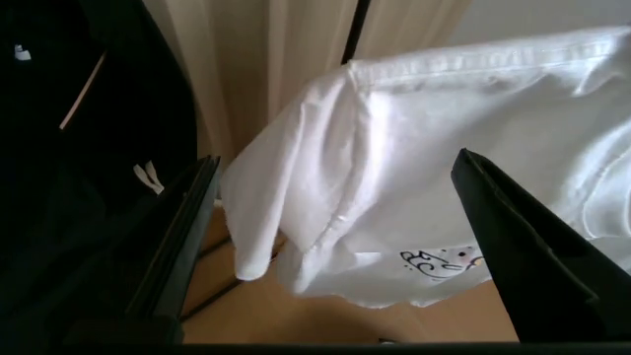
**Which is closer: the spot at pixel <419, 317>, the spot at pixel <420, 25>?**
The spot at pixel <420, 25>.

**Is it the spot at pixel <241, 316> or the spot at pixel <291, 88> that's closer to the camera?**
The spot at pixel <291, 88>.

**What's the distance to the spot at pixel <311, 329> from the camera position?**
114.9 centimeters.

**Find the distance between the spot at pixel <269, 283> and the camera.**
122.1 centimeters.

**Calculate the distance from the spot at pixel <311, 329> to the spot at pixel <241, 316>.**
25.8 centimeters.

